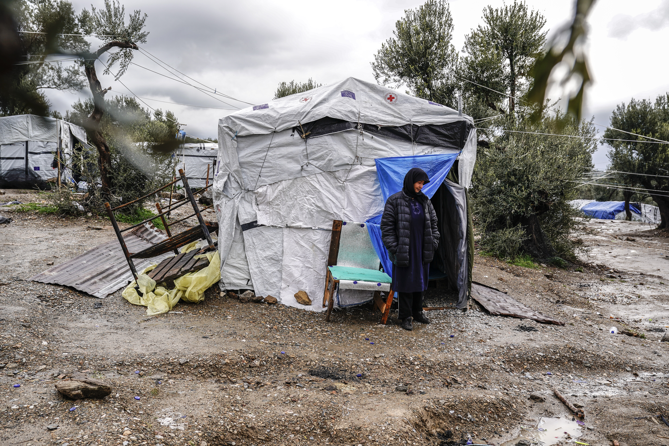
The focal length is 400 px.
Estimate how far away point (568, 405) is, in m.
3.541
